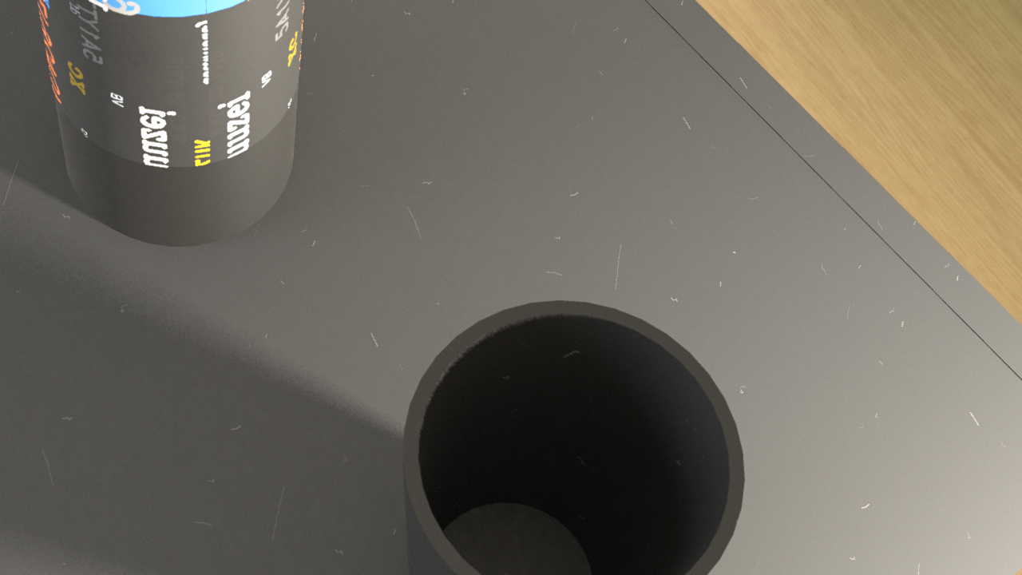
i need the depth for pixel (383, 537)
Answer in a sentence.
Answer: The range from the camera to pixel (383, 537) is 39.3cm.
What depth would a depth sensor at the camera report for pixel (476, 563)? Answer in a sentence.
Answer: From the look of it, pixel (476, 563) is 39.0cm from the camera.
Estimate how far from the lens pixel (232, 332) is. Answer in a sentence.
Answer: From where the picture was taken, pixel (232, 332) is about 41.1cm away.
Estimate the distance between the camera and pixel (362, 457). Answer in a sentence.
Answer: The range from the camera to pixel (362, 457) is 40.2cm.
